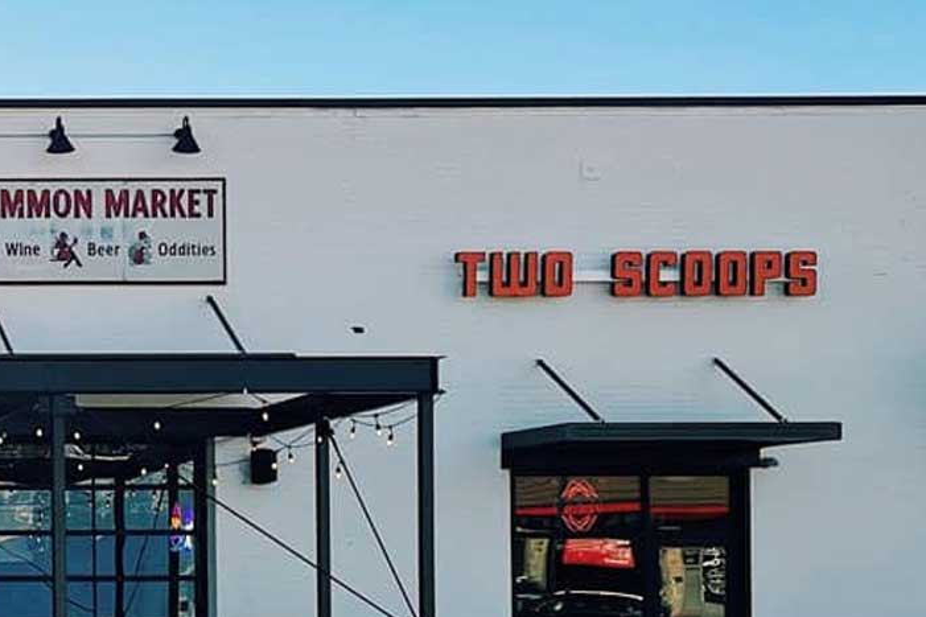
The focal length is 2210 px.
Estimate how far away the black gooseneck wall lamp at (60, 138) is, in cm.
1985.9
